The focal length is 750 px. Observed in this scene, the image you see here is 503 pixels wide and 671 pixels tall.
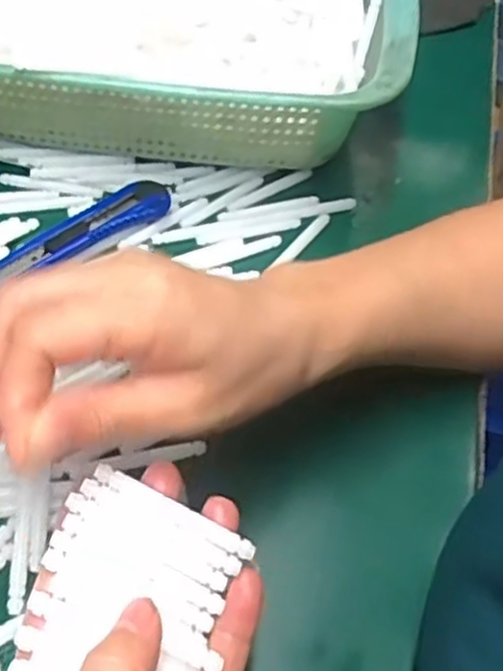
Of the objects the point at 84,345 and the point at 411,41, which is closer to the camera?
the point at 84,345

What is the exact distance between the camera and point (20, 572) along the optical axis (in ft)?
0.973

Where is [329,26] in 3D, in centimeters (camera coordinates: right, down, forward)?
(4.6, -18.1, 42.6)

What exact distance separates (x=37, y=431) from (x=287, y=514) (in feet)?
0.462

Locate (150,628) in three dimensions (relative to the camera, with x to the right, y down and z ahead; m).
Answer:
(-0.031, 0.086, 0.233)

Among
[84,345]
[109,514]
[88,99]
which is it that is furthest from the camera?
[88,99]

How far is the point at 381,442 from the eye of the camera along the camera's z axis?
0.359 meters

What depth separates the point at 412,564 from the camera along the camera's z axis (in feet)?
1.068

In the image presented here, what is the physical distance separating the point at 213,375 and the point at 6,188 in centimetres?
21.7

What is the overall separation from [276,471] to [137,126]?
190mm

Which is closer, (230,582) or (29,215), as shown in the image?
(230,582)

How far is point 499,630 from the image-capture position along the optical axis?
24.8 centimetres

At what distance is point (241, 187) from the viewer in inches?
16.56

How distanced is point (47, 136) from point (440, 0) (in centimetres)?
31.3

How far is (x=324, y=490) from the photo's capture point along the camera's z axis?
34.4 cm

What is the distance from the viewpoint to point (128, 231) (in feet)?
1.270

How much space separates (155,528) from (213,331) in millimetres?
70

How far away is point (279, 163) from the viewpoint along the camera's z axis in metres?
0.415

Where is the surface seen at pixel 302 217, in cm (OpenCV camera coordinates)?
(2.8, -6.6, 41.5)

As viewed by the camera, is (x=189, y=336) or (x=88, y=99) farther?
(x=88, y=99)

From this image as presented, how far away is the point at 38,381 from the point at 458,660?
155 millimetres

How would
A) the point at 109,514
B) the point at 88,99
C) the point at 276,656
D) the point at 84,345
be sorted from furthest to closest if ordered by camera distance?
the point at 88,99
the point at 276,656
the point at 109,514
the point at 84,345

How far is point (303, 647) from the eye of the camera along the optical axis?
0.991ft
